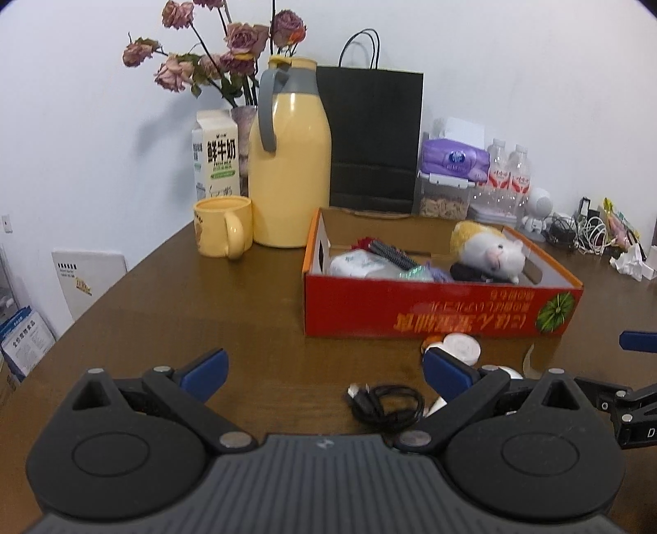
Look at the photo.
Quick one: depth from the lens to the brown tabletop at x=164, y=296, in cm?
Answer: 34.9
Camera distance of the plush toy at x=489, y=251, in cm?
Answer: 33.5
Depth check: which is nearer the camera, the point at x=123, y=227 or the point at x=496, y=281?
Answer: point at x=496, y=281
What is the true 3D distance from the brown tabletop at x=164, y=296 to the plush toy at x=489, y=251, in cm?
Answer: 40.5
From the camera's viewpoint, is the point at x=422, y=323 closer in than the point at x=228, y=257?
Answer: Yes.
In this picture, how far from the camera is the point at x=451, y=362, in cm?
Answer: 11.4
